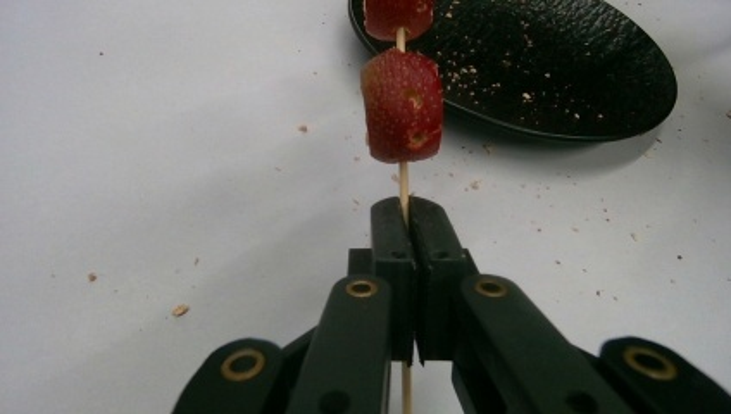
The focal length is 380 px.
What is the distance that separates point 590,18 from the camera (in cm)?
27.5

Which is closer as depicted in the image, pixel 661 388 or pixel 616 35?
pixel 661 388

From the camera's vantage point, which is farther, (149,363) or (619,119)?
(619,119)

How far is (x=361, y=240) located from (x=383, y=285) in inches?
3.26

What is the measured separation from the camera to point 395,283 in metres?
0.079

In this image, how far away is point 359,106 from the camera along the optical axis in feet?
0.677

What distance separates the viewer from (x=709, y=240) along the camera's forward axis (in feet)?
0.599

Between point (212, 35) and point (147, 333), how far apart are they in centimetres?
18.1

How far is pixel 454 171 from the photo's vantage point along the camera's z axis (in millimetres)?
187

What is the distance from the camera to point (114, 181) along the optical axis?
0.156 m

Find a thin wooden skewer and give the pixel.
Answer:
[404,183]

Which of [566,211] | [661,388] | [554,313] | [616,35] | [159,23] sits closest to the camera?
[661,388]

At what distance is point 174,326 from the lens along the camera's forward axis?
12.6 centimetres

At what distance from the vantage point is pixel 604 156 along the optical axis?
21.0cm

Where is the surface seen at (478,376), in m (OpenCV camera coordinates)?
(0.021, 0.031, 0.069)

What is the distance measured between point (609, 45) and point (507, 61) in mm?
83

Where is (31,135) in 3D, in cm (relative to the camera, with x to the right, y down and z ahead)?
(-14.8, -3.2, 16.4)

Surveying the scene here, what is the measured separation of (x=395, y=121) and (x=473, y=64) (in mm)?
166
